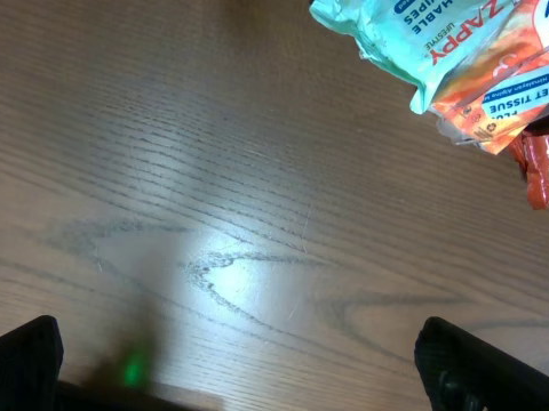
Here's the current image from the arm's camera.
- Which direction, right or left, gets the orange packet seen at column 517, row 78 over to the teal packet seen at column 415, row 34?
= left
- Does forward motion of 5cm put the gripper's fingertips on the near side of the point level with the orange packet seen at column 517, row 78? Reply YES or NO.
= YES
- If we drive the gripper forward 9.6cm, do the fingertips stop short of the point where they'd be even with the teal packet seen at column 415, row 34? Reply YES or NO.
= YES
